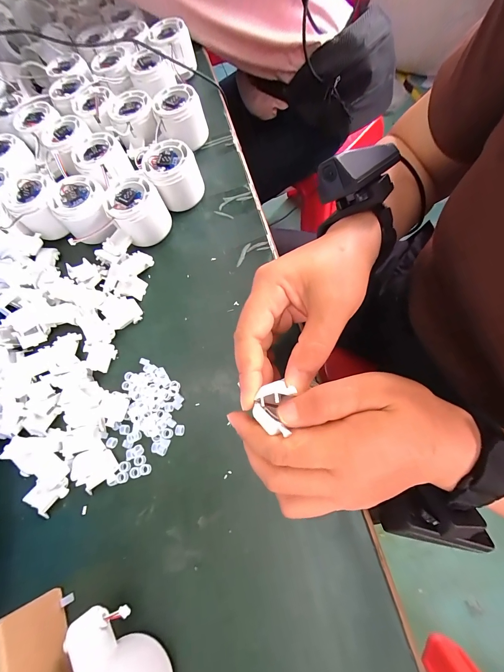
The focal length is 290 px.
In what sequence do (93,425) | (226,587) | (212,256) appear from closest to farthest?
1. (226,587)
2. (93,425)
3. (212,256)

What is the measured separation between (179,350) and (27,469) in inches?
6.59

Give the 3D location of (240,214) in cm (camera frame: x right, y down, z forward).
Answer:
(-1.3, -14.1, 33.5)

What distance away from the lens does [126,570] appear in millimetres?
229

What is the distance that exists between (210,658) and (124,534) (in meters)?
0.104

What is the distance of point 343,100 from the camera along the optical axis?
53.8 centimetres

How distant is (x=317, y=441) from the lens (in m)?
0.163

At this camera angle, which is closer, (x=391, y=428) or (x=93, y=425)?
(x=391, y=428)

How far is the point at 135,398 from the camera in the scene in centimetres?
26.9

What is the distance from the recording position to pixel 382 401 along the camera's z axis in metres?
0.165

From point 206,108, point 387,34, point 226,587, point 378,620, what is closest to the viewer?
point 378,620

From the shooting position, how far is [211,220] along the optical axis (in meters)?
0.342

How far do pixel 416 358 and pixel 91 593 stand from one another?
0.370m

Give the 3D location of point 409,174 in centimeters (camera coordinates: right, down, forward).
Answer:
(14.6, -15.0, 26.9)

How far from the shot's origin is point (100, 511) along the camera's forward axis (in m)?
0.247

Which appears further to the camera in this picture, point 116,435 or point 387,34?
point 387,34

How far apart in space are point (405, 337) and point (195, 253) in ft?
0.869

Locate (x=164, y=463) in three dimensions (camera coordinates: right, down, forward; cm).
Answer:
(-7.6, 11.1, 25.1)

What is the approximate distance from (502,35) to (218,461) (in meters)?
0.354

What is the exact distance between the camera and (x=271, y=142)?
626 mm

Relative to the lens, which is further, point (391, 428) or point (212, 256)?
point (212, 256)

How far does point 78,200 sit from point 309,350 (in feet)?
0.986

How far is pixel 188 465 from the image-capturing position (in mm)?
247
